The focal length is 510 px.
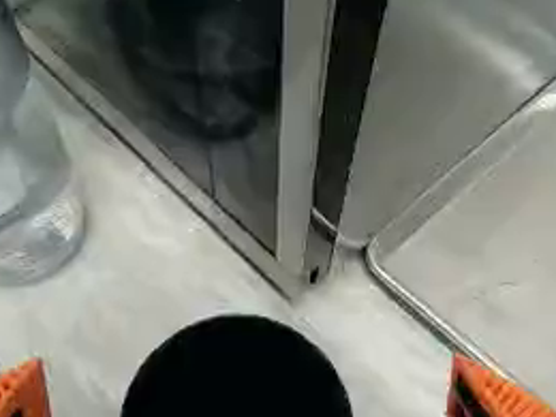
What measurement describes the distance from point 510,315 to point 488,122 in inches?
6.05

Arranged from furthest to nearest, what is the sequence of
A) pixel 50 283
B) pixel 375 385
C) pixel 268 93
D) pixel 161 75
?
pixel 50 283 > pixel 375 385 > pixel 161 75 > pixel 268 93

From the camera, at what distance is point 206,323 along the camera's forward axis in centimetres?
20.7

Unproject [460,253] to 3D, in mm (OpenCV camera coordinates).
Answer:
(145, 37, 417)

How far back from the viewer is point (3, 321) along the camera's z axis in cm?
37.8

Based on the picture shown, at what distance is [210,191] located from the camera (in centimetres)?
36.5

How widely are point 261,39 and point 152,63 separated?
0.389 ft

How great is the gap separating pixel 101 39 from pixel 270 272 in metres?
0.198

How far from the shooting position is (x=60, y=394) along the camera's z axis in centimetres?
34.8

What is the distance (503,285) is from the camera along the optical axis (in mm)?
402

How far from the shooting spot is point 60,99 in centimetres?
51.7

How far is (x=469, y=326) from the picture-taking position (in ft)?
1.250

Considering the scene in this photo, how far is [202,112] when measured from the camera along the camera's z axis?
0.963ft

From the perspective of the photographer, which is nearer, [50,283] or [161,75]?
[161,75]

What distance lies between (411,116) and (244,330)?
0.150 meters

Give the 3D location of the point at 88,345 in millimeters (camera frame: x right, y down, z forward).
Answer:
(-143, 104, 369)

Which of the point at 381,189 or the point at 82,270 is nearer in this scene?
the point at 381,189

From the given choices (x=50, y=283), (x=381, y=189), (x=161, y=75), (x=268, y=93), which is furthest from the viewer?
(x=50, y=283)

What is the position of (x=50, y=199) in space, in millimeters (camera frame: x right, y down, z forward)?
(-168, -6, 368)

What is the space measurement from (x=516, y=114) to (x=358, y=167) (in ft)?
0.874

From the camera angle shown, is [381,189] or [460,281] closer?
[381,189]

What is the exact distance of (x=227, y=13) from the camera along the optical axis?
21.7 cm

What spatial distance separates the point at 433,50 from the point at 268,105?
3.27 inches
